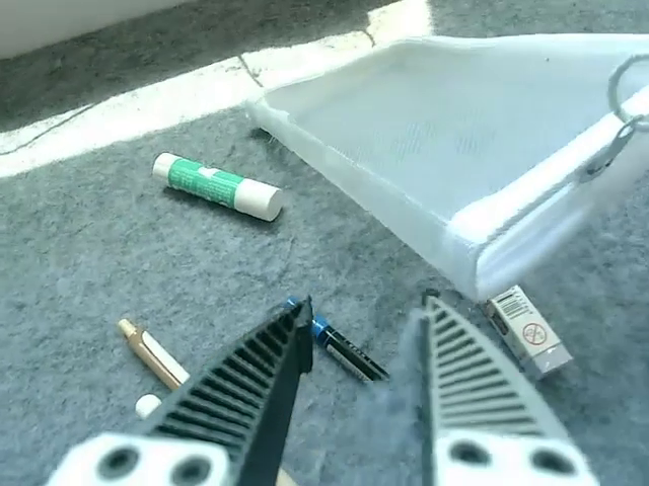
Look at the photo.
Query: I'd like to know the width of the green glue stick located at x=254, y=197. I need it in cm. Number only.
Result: 1.9
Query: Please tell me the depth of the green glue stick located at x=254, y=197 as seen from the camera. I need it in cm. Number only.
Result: 26.0
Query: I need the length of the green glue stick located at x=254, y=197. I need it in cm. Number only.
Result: 8.3
